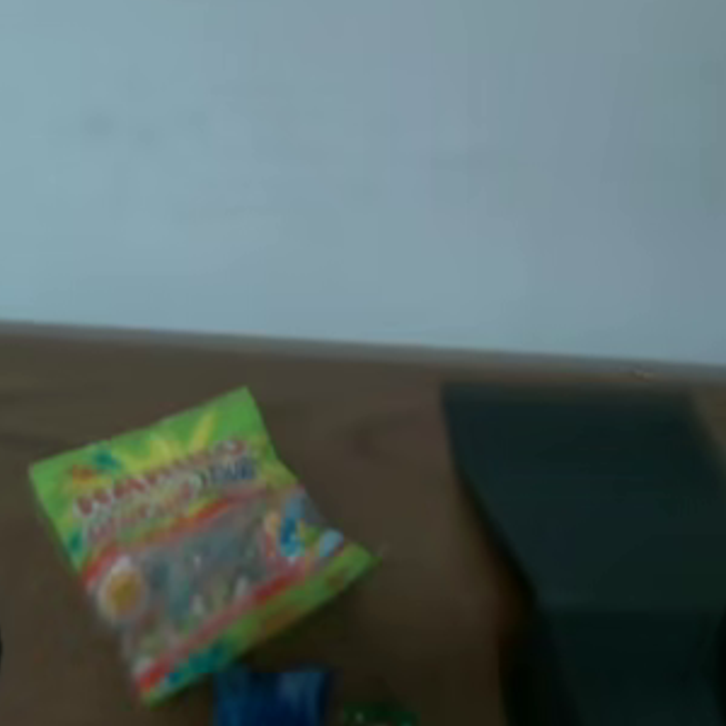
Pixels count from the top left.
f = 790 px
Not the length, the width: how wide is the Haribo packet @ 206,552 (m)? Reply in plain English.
The physical width of the Haribo packet @ 206,552 comes out to 0.132 m.
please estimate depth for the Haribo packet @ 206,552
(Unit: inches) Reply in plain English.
From the viewpoint of this photo, the Haribo packet @ 206,552 is 16.8 in away.
